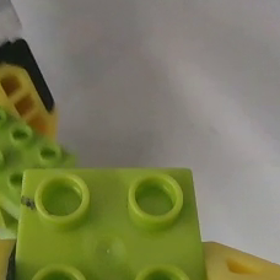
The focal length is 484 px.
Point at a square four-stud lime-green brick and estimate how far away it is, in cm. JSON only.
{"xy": [107, 257], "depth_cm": 7.9}
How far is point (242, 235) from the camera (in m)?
0.254
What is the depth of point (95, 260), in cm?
7.9
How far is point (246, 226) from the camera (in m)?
0.255
